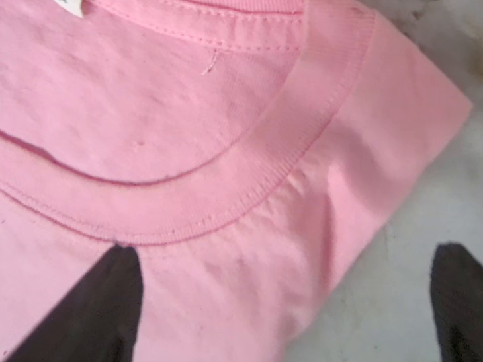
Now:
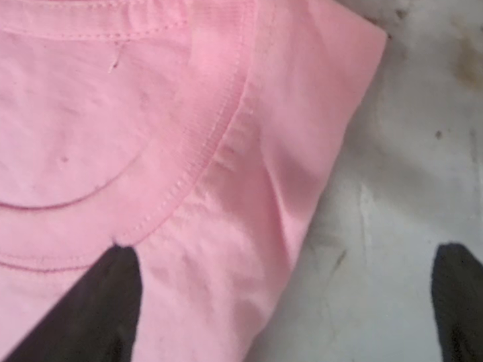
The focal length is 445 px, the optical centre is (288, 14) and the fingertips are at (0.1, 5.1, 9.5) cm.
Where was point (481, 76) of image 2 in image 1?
out of view
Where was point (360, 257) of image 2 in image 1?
[381, 247]
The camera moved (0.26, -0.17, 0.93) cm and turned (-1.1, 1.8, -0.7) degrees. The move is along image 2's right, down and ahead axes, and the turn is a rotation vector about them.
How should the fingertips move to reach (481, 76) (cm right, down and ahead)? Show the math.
Same point in image 1: out of view, so can't triangulate
Depth by eye ≈ 11.3 cm
Right of the camera = (x − centre x) × depth / focal length = (481 − 288) × 11.3 / 445 = 4.9 cm
Down from the camera = (y − centre y) × depth / focal length = (76 − 14) × 11.3 / 445 = 1.6 cm
Offset = (right, down, depth) − fingertips = (4.9, 1.6, 11.3) − (0.1, 5.1, 9.5) = (4.8, -3.5, 1.8) cm
Between the fingers? no
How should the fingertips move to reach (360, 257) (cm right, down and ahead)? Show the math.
Same point in image 1: (381, 247)
Lens distortion: small
Without the rotation = (381, 247) rotated by (1.1, -1.8, 0.7) degrees = (363, 236)
Parallax in y = 236 − 257 = -21 px
Pixels from centre = 236 − 14 = 222 px
Depth = (focal length × move down − pixels from centre × move ahead) / parallax = (445 × (-0.17) − 222 × 0.93) / (-21) = (-75.65 − 206.46) / (-21) = -282.11 / (-21) = 13.4 cm
Right of the camera ≈ 2.2 cm
Down from the camera ≈ 6.9 cm
Offset = (right, down, depth) − fingertips = (2.2, 6.9, 13.4) − (0.1, 5.1, 9.5) = (2.1, 1.8, 3.9) cm
Between the fingers? no
